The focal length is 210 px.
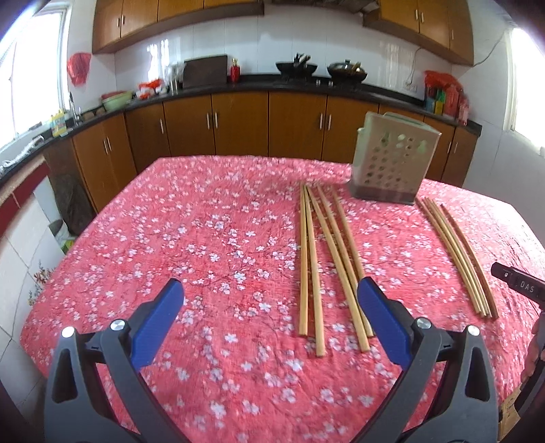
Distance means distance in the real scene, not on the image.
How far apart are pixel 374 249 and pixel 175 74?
2.07 m

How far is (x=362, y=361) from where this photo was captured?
135 mm

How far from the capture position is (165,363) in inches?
5.03

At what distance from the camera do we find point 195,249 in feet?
0.77

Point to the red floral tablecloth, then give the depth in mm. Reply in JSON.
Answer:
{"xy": [170, 239], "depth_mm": 245}

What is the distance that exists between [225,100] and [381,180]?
125.5cm

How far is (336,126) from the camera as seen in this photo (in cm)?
128.1

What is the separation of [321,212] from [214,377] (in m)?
0.24

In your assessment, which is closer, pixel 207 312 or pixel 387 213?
pixel 207 312

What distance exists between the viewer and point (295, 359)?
0.464 feet

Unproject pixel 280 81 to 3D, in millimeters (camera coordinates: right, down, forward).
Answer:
(69, -1099, 1368)

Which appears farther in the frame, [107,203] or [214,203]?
[107,203]

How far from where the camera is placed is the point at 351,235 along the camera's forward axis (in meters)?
0.25

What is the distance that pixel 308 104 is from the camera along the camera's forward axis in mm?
1199

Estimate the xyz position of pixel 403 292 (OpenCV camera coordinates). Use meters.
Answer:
(0.144, 0.077, 0.186)

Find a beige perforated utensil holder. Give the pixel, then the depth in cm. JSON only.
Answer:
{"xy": [391, 159], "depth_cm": 27.8}

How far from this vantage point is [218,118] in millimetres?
1278

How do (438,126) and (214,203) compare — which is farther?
(438,126)

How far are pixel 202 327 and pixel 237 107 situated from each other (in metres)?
1.38
